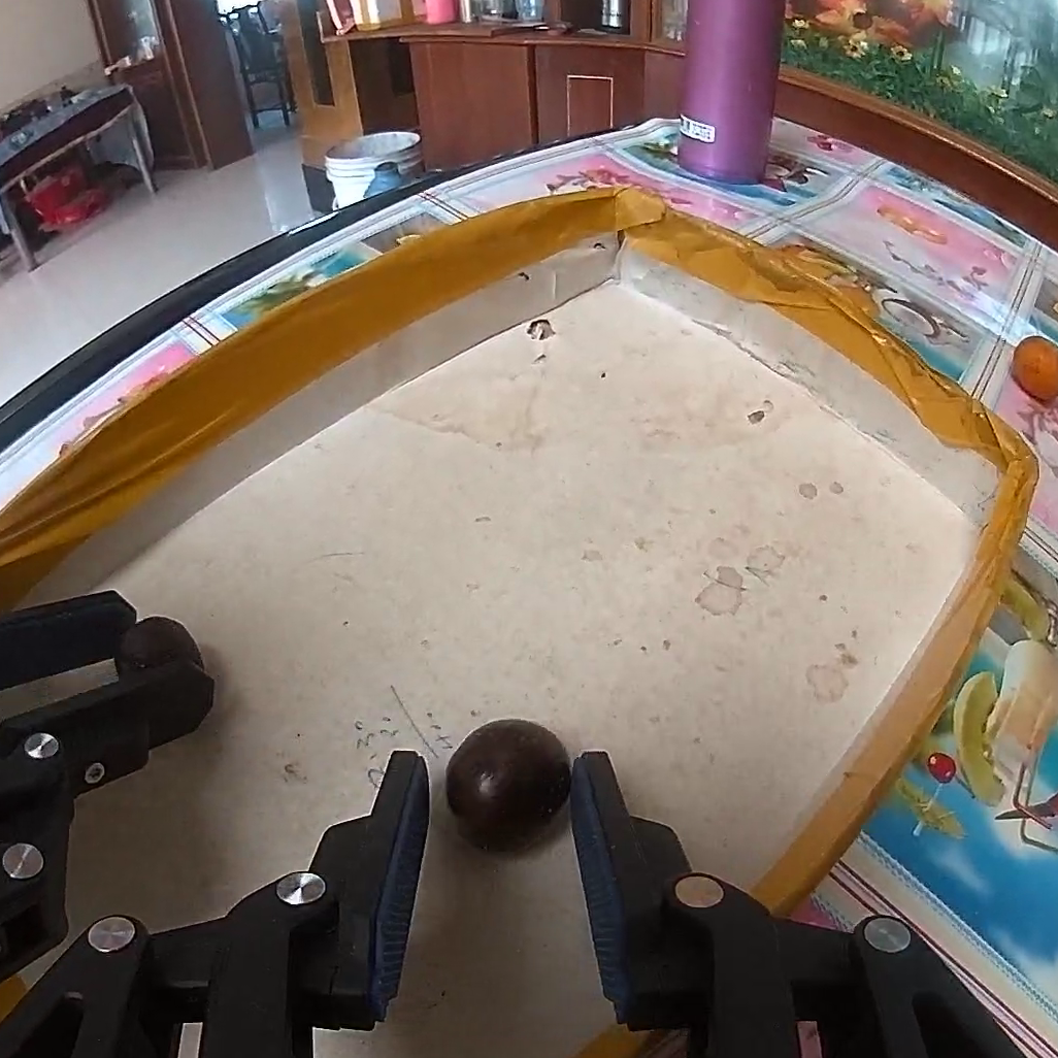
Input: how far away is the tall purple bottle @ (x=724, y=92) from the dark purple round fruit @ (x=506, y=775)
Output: ~0.416m
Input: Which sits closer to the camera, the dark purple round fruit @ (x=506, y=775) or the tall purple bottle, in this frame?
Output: the dark purple round fruit
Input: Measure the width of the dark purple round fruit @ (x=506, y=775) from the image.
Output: ~0.023m
